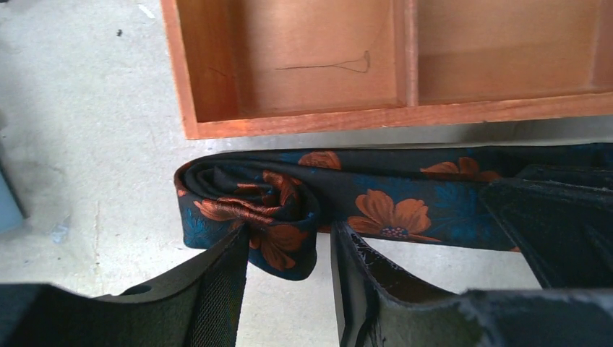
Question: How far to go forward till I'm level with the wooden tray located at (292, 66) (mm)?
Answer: 62 mm

